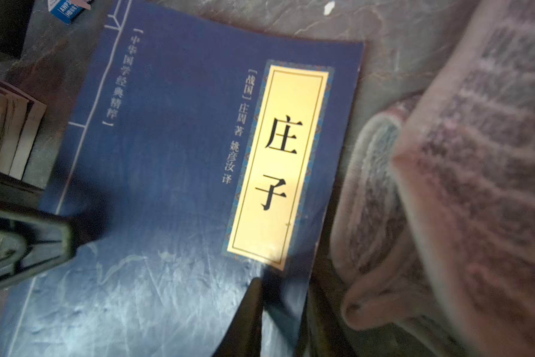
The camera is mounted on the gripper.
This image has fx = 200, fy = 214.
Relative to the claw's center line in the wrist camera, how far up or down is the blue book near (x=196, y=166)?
Up 4.4 cm.
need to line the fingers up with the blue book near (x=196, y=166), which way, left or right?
Left.
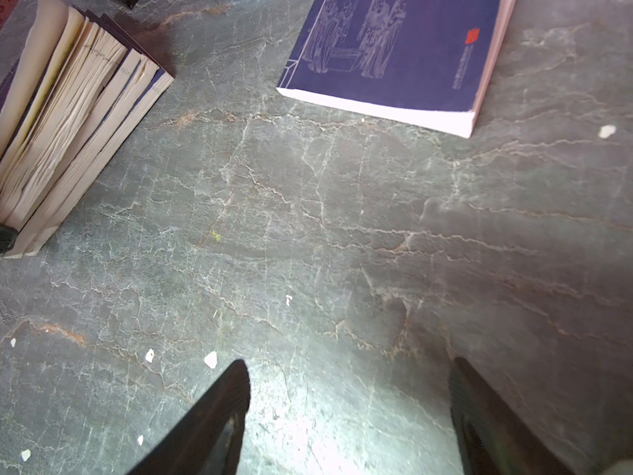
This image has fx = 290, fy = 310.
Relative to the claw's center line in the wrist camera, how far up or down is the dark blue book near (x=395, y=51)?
Up 9.2 cm.
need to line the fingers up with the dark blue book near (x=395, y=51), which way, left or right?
Right.
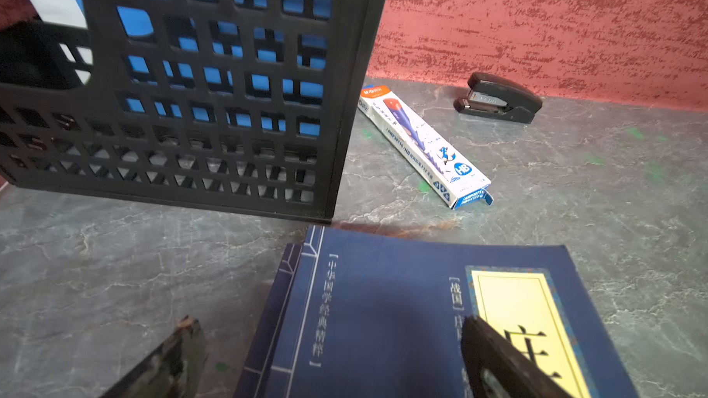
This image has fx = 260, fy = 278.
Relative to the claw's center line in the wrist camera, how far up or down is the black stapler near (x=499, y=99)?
Up 2.2 cm.
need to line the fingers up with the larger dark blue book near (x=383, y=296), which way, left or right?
Right.
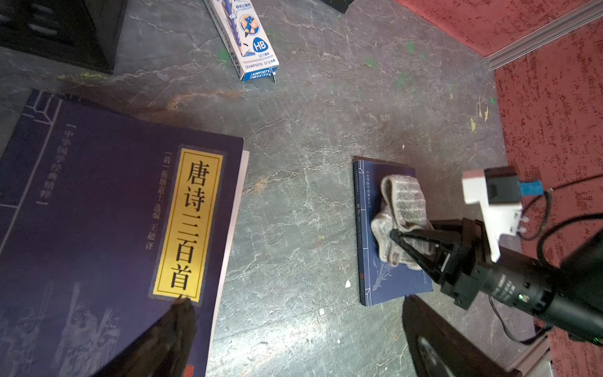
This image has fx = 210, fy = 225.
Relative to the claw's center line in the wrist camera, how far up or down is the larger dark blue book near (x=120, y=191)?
Up 2.3 cm.
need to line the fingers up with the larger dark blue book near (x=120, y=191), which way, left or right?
Left.
